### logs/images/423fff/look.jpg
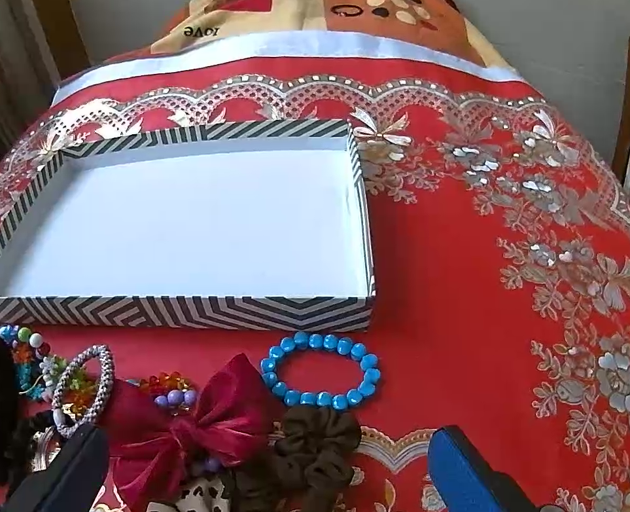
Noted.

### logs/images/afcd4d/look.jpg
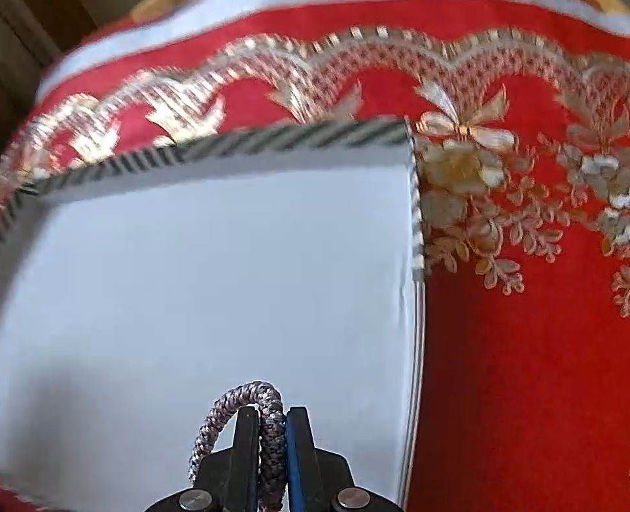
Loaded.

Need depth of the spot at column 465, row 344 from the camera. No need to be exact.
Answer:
17 centimeters.
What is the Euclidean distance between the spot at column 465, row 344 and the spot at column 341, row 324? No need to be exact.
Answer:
6 centimeters.
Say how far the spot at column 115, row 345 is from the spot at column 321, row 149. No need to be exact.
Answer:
17 centimeters.
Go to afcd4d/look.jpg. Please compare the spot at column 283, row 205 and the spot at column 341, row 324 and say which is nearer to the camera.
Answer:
The spot at column 341, row 324.
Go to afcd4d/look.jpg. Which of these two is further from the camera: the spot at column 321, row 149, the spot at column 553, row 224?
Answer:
The spot at column 321, row 149.
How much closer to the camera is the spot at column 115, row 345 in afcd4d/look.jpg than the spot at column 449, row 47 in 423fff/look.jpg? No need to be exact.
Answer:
31 centimeters.
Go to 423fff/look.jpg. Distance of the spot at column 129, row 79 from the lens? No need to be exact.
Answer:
50 centimeters.
